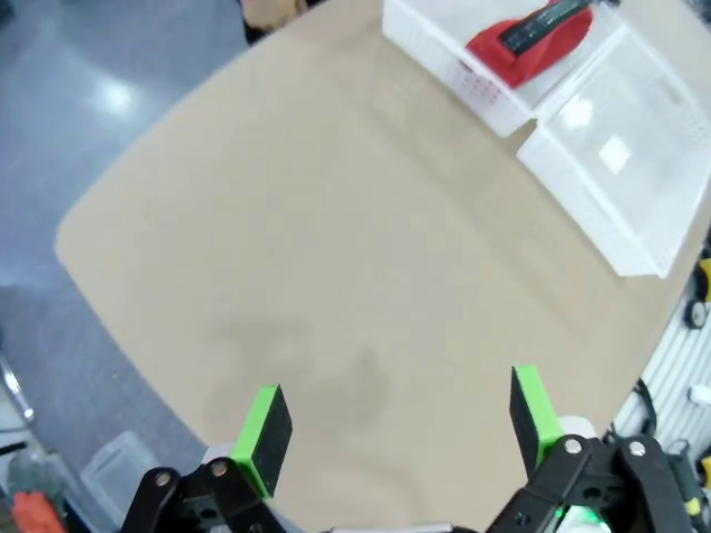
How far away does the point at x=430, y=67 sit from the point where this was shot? The depth is 423 mm.
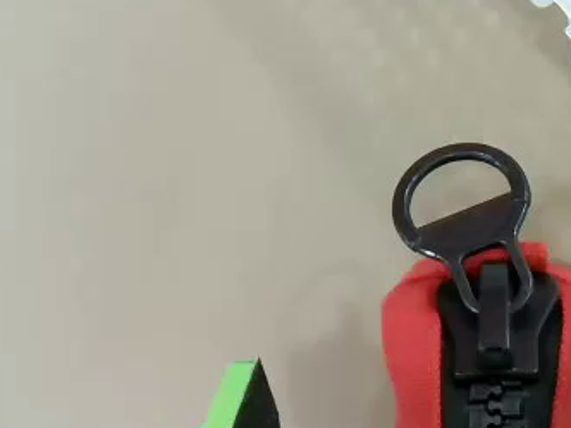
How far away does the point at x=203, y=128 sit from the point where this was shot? The depth is 285 mm.
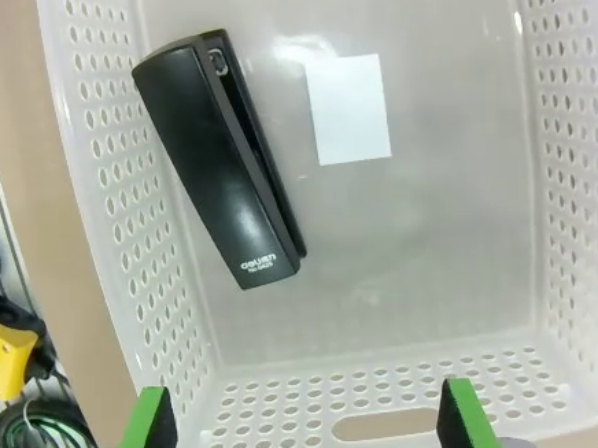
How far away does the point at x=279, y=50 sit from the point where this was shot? The depth is 230 mm.
